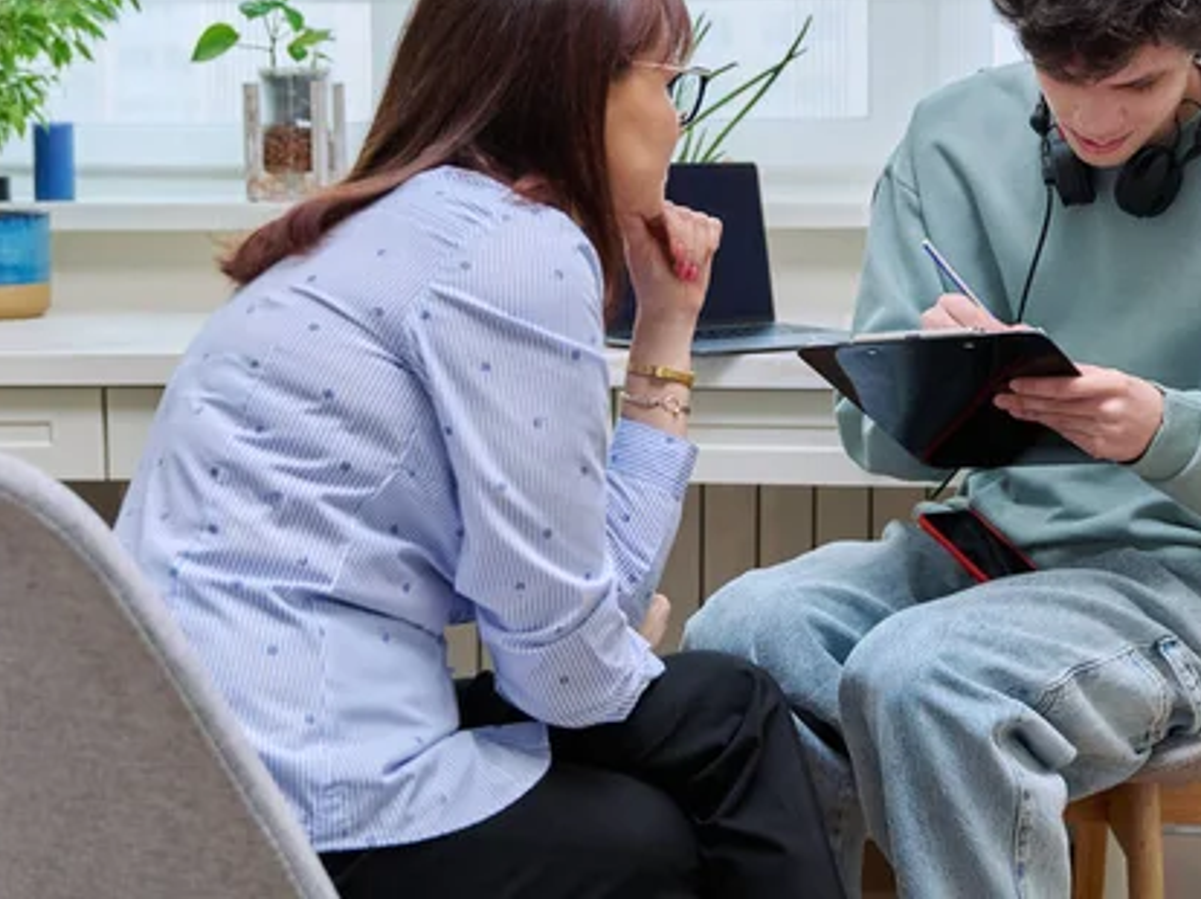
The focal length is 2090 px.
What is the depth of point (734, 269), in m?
2.264
